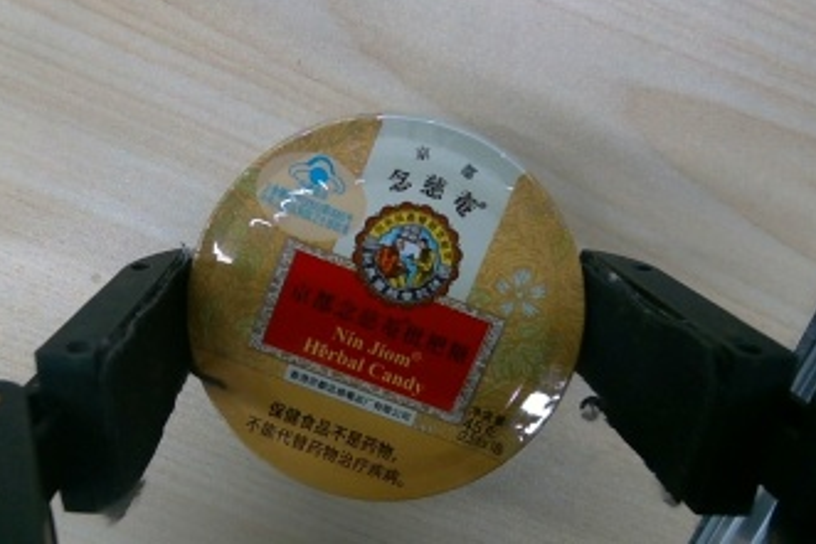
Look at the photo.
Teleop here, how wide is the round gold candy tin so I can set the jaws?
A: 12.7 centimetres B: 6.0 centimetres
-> B
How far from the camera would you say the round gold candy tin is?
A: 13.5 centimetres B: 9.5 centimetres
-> B
